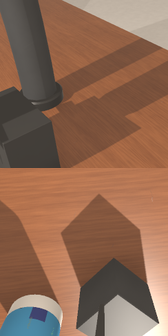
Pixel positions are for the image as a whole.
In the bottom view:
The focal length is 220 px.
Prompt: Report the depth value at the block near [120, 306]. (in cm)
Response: 16.8

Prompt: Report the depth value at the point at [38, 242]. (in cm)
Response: 19.6

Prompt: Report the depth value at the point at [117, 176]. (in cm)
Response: 16.0

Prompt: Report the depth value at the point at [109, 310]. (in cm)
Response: 17.1

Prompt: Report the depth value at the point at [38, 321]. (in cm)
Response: 20.3

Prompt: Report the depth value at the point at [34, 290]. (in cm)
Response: 22.4

